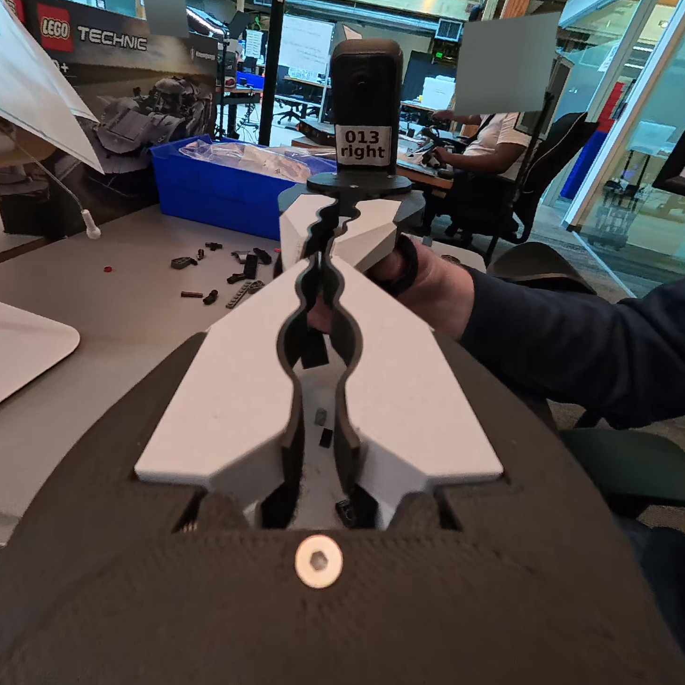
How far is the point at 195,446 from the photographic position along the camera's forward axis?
0.069m

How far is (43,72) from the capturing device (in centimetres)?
28.2

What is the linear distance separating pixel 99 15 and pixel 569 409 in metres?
1.592

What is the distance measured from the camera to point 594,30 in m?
4.494

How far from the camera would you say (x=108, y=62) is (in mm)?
421

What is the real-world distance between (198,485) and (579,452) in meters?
0.517

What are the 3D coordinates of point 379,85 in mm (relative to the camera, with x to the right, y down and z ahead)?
(23, -163, 222)

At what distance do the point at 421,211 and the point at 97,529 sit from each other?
20.6 cm

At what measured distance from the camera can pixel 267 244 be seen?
0.577m

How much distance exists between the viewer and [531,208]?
6.598ft

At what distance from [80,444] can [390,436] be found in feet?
0.184

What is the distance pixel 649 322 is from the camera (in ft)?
1.233

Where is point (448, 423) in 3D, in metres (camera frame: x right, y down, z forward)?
(0.020, 0.015, 0.075)

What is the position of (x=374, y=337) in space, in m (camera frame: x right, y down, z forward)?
(0.007, -0.002, 0.094)

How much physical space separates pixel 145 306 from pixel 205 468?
381mm

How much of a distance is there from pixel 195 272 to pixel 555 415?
51.59 inches

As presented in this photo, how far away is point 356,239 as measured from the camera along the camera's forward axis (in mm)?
174

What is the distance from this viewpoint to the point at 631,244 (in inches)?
152.05
